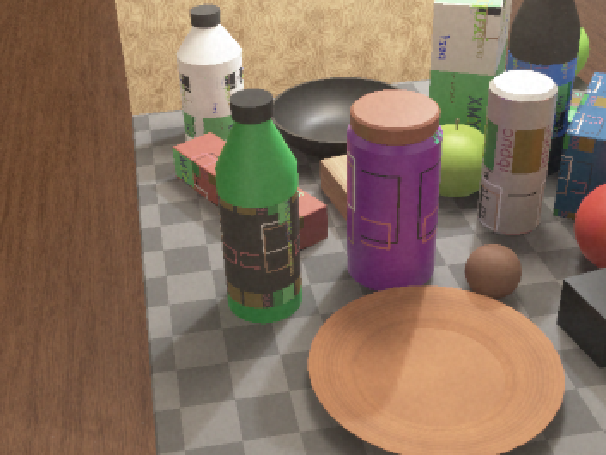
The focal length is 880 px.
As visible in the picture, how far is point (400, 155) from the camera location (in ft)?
2.064

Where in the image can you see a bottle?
(208, 74)

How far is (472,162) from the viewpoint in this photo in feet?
2.561

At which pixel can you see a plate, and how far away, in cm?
[436, 373], 62.5 cm

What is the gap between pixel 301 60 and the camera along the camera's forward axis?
134.1cm

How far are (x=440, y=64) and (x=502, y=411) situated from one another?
0.361 metres

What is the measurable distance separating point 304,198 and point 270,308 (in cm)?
12.8

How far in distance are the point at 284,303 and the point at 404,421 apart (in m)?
0.138

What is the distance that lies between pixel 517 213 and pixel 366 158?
0.177 m

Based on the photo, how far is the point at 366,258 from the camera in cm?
68.9

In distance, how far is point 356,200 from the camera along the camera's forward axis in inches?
26.32

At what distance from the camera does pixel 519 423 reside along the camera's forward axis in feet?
1.886

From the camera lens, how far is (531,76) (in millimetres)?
719

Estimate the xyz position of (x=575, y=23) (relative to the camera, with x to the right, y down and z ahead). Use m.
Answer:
(0.236, -0.177, 0.773)

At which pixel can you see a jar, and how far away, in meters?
(392,189), 0.645 meters

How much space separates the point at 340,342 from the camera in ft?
2.111

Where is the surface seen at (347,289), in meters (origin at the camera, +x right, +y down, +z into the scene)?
(0.036, 0.050, 0.713)
